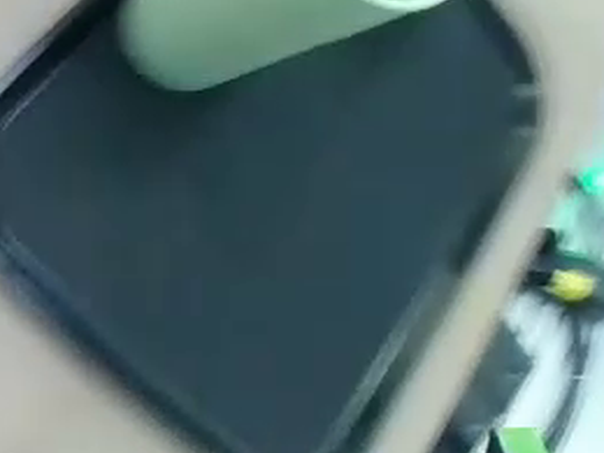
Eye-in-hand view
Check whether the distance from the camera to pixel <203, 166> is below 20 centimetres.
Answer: No.
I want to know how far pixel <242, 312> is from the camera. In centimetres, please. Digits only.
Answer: 41.4
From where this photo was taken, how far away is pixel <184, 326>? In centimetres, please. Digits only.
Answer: 39.6
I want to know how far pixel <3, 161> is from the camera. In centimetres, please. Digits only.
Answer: 35.4
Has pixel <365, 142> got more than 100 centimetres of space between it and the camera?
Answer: No.
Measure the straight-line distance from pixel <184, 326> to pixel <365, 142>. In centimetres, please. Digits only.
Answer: 15.2
